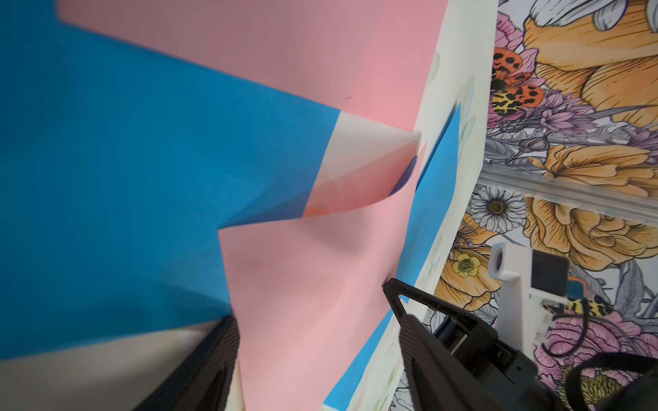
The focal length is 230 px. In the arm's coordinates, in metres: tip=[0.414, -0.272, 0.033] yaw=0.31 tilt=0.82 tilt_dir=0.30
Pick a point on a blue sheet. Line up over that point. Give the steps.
Blue sheet: at (125, 178)
Going straight down, the gripper lands at: (282, 292)
Error right in the picture ≈ -0.040 m
Error up in the picture ≈ 0.068 m
Picture right, in the arm's axes = (cos(yaw), sin(yaw)) = (cos(0.31), sin(0.31)) = (0.952, 0.305)
Picture up, in the arm's axes = (-sin(yaw), cos(yaw)) = (-0.305, 0.952)
Move = error right × picture right + error up × picture up = -0.040 × (0.952, 0.305) + 0.068 × (-0.305, 0.952) = (-0.059, 0.053) m
New position = tip + move = (0.414, -0.272) + (-0.059, 0.053) = (0.355, -0.219) m
Length of the move = √((-0.059)² + 0.053²) = 0.079 m
Lined up to begin with (within 0.02 m)? 0.079 ≥ 0.02, so no
